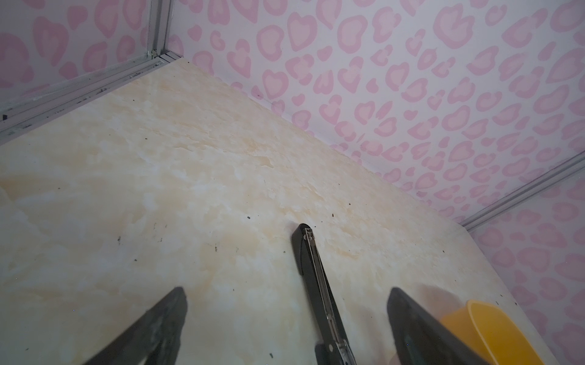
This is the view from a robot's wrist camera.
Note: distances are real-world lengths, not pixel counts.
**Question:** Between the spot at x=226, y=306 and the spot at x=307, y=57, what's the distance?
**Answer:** The distance is about 53.7 centimetres.

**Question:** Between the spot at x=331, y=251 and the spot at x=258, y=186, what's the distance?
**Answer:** The distance is about 16.2 centimetres.

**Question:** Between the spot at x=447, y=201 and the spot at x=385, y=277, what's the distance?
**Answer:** The distance is about 59.8 centimetres.

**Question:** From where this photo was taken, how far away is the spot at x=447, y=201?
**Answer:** Roughly 77.5 centimetres from the viewpoint.

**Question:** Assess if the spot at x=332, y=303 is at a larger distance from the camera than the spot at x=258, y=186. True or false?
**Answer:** False

